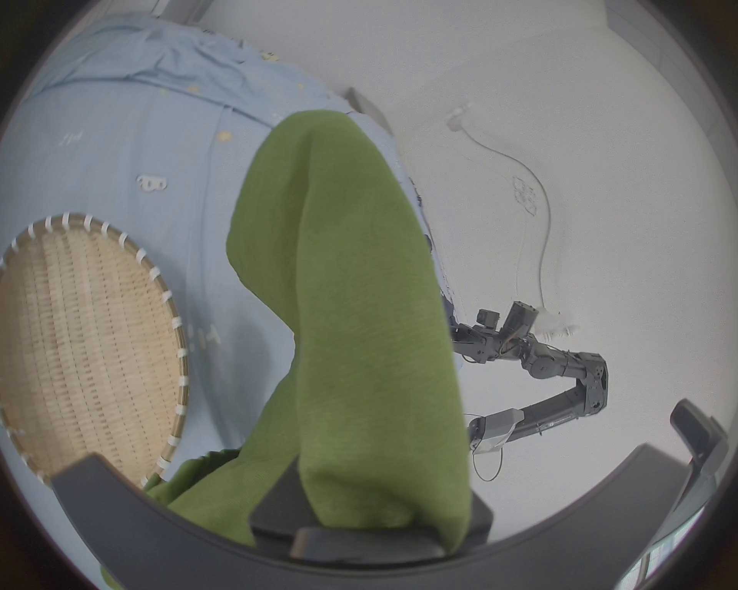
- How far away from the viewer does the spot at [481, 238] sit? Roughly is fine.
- 37 inches
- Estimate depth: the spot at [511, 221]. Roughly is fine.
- 33 inches
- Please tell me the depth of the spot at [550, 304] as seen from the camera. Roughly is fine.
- 30 inches
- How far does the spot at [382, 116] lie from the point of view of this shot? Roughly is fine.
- 49 inches
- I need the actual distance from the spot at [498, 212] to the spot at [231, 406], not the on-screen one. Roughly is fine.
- 48 inches
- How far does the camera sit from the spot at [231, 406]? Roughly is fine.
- 8 inches
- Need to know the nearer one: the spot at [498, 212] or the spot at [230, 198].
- the spot at [230, 198]
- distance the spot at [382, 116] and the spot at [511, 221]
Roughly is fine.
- 51 inches
